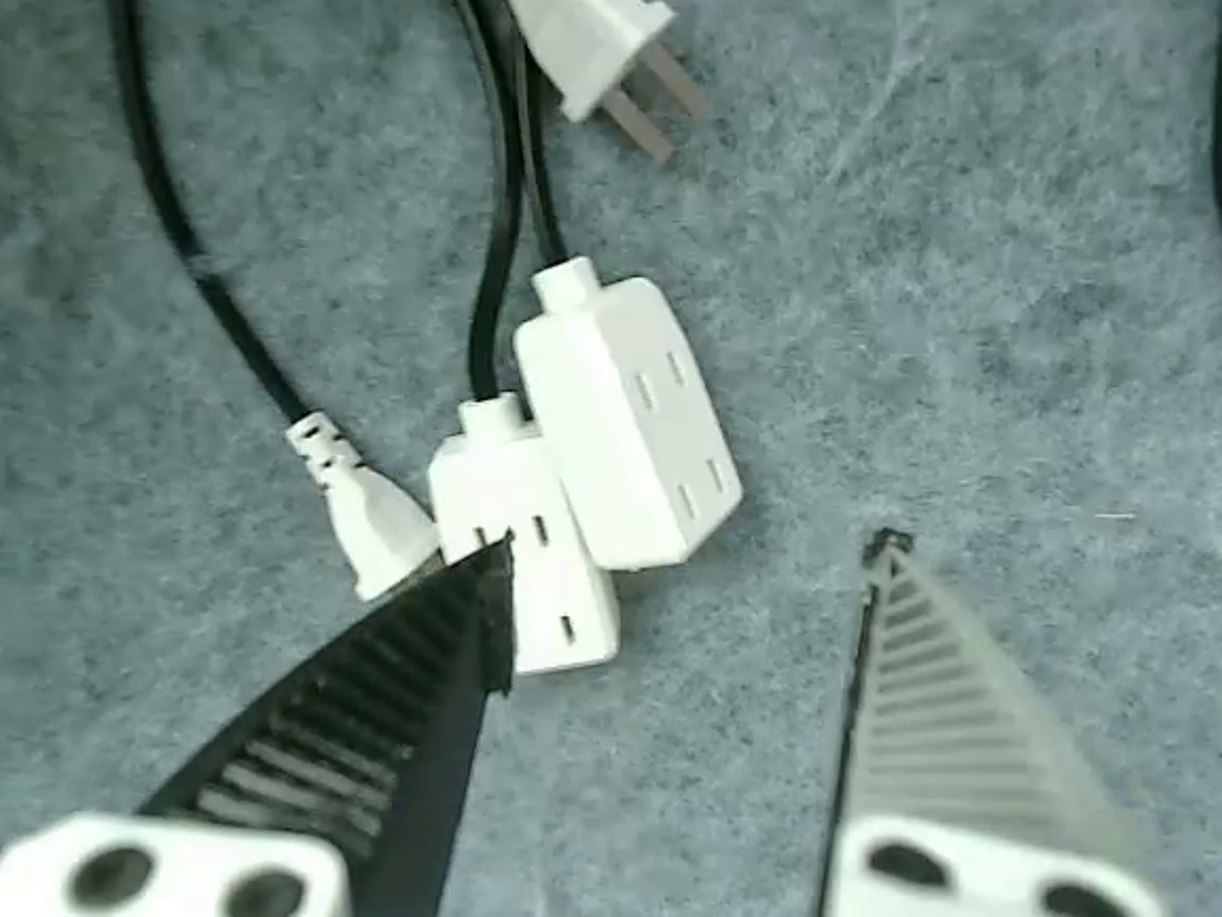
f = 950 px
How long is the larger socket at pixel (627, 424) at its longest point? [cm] 5.7 centimetres.
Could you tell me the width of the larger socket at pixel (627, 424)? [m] 0.030 metres.
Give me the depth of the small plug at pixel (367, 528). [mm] 192 millimetres.
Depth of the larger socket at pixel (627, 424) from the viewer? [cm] 16.4 centimetres.
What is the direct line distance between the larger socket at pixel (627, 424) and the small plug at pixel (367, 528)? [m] 0.061 metres.
